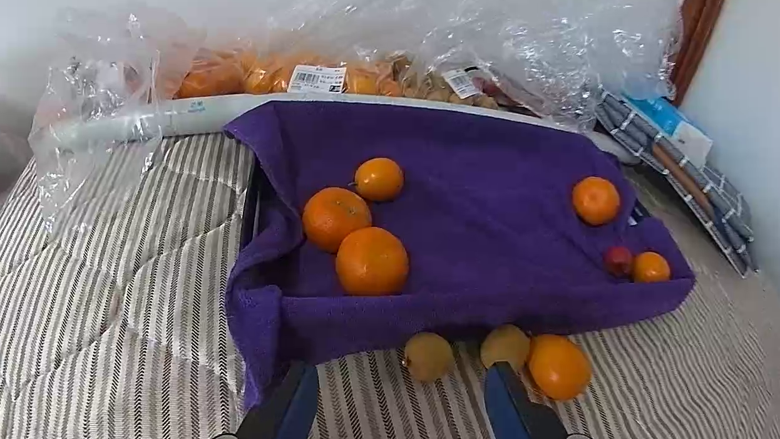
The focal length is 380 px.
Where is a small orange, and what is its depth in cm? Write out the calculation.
Position in the image: (332, 213)
Opposite edges: (307, 236), (359, 196)
Apparent span = √((359 − 307)² + (236 − 196)²) = 66 px
True span ≈ 3.9 cm
Depth = focal length × true span / apparent span = 380 × 3.9 / 66 = 22.5 cm
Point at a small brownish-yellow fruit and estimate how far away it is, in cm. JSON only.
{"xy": [506, 344], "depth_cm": 19.5}
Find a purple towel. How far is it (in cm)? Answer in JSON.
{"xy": [499, 247], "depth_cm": 26.3}
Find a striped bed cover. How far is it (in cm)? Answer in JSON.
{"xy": [92, 346], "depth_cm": 16.2}
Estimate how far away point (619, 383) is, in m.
0.212
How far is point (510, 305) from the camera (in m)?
0.197
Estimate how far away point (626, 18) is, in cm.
29.9
